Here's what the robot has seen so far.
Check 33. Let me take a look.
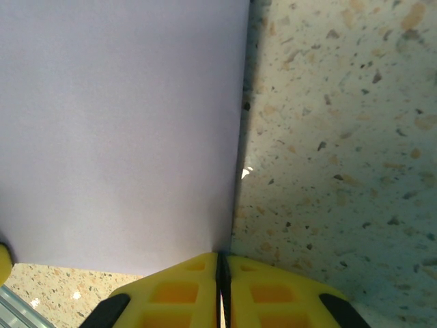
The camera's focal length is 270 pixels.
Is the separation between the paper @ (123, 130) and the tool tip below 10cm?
Yes.

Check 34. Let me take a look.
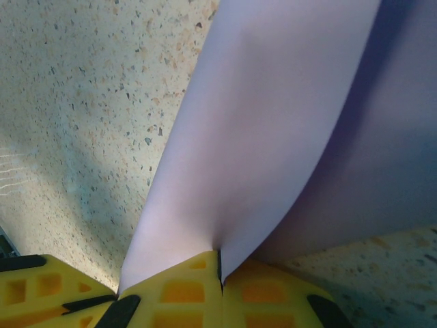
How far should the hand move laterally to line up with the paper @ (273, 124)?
Right 1.2cm.

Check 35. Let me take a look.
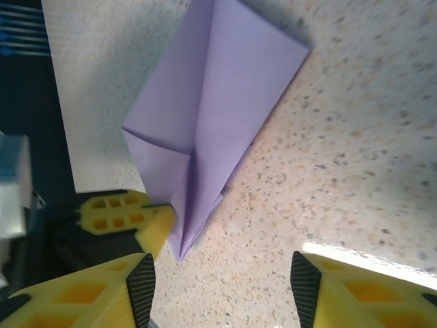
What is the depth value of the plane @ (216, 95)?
Around 17.0cm.

